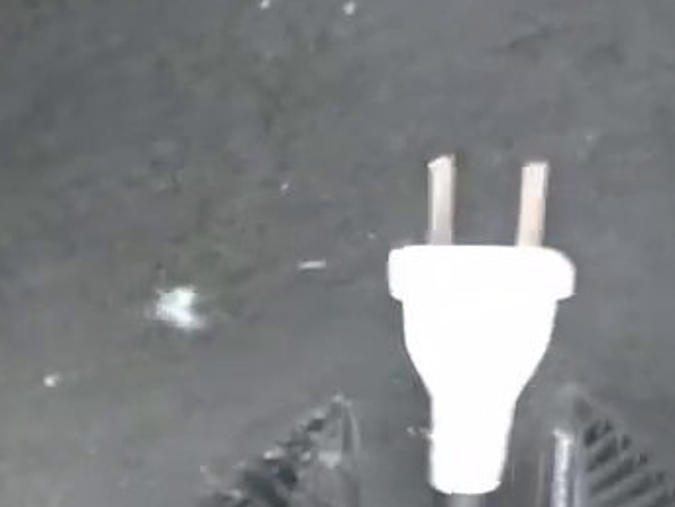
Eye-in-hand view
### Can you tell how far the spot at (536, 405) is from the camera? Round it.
Approx. 14 centimetres

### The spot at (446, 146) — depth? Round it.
Approx. 13 centimetres

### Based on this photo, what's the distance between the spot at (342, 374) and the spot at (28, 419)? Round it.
Approx. 5 centimetres

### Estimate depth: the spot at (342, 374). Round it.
Approx. 14 centimetres

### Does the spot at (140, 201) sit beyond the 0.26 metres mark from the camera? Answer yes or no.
No

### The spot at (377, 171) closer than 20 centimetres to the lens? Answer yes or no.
Yes

